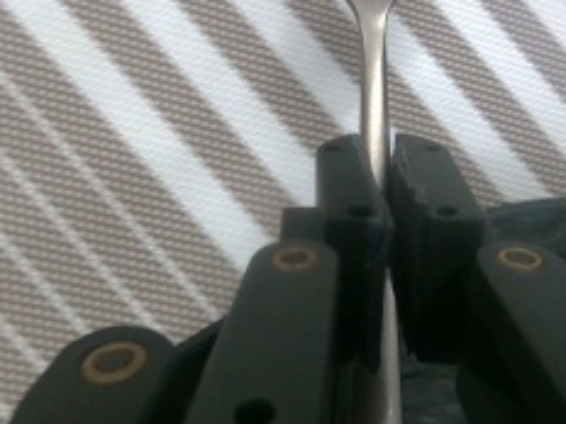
Looking through the camera, pixel 340,176 is about 9.4 cm away.
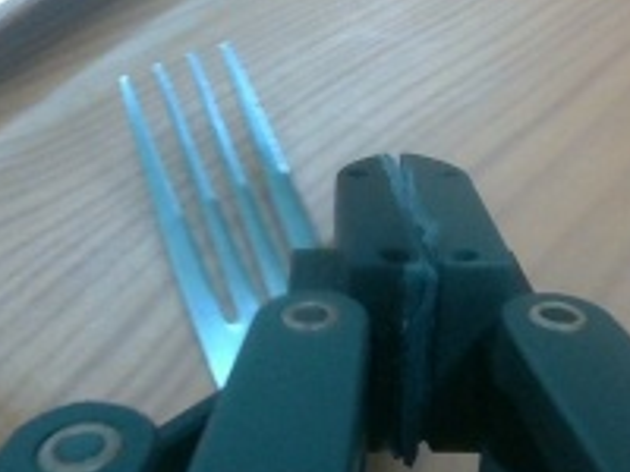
Looking through the camera, pixel 552,36 is about 12.7 cm away.
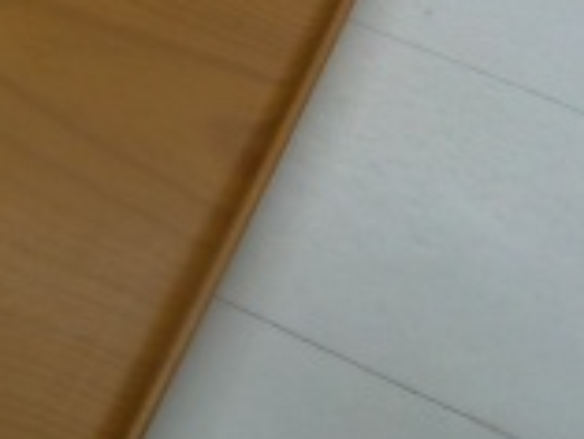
Looking through the camera, pixel 210,195 is about 19.8 cm away.
